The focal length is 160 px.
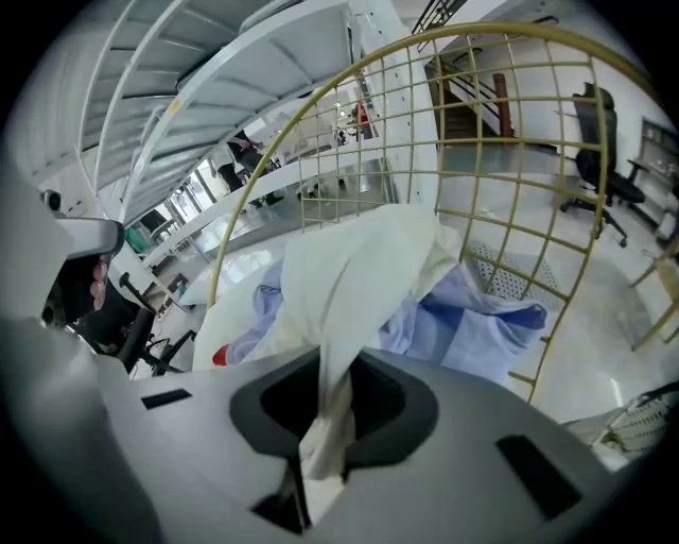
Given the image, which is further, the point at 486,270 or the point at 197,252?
the point at 197,252

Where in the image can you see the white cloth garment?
(350, 277)

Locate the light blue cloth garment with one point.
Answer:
[477, 329]

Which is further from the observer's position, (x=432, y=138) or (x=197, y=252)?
(x=197, y=252)

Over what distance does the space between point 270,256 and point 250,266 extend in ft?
0.550

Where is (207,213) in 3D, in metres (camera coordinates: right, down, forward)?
(-0.520, -0.220, 0.503)

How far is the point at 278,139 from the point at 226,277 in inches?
46.57

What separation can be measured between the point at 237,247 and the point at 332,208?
103.6 centimetres

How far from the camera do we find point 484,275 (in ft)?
1.965

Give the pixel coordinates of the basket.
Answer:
[509,159]

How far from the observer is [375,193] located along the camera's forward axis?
0.984 m

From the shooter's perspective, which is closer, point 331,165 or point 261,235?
point 331,165

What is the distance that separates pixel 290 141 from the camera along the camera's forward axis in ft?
3.747

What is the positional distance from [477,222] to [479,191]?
9.03 inches

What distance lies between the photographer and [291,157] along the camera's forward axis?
120.2 centimetres

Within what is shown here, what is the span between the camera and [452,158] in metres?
1.213

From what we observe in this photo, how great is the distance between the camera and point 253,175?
26.6 cm

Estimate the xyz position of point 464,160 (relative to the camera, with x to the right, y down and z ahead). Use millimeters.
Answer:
(1127, -995, 1094)

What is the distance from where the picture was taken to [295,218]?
3.897 ft

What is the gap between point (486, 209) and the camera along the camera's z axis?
0.930 m
